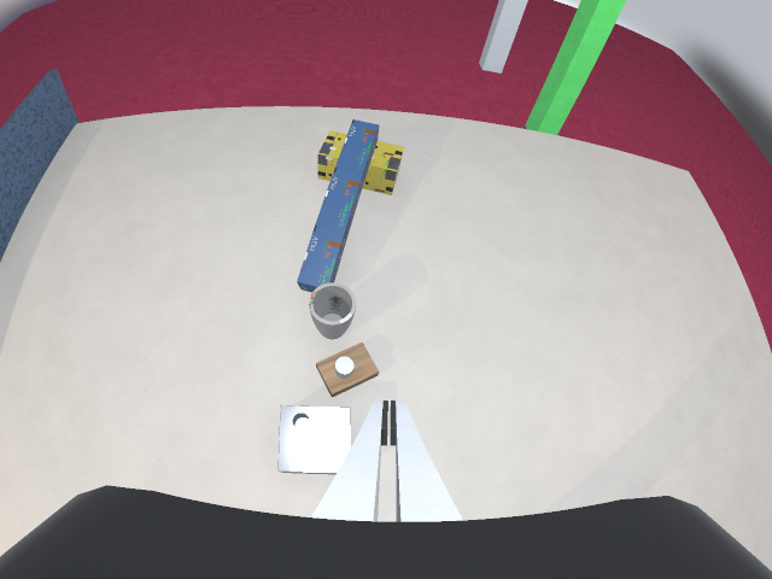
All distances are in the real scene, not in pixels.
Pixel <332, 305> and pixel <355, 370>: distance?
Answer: Approximately 3 in.
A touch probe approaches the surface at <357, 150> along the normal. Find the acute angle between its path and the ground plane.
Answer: Approximately 75 degrees.
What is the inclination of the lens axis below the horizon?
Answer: Approximately 60 degrees.
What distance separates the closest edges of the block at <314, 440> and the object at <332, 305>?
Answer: Approximately 3 in.
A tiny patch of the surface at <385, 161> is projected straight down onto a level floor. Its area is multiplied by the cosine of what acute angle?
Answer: Approximately 0 degrees.
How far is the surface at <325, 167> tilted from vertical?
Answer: Approximately 0 degrees.
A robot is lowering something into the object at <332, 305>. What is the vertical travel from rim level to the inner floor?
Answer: Approximately 2 in.
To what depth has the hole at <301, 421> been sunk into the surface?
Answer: Approximately 1 in.
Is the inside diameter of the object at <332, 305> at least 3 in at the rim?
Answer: Nope.
